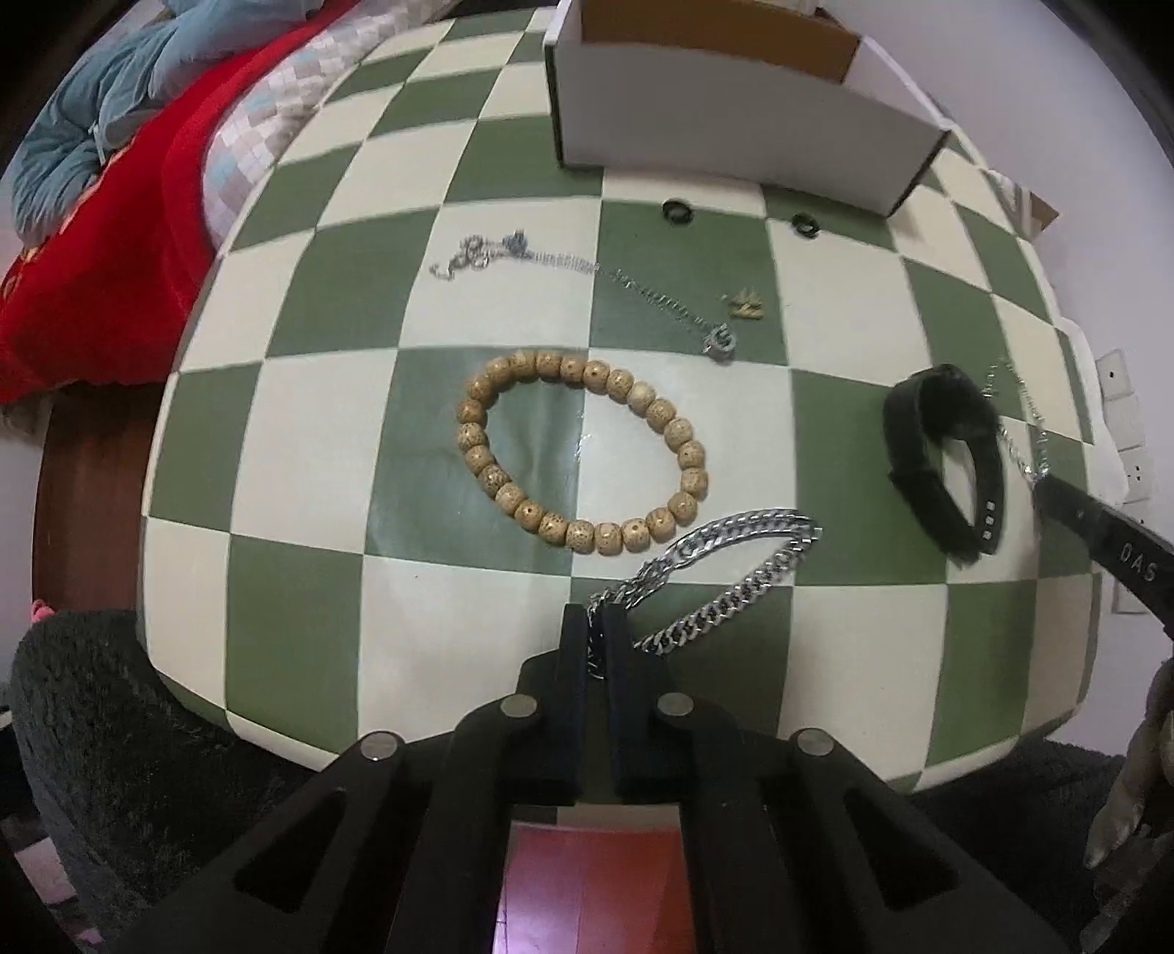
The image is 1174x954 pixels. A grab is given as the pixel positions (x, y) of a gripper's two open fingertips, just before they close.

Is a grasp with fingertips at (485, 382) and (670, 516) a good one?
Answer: No

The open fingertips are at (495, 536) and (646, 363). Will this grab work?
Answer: Yes

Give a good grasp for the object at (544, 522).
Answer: [[485, 532], [654, 363]]

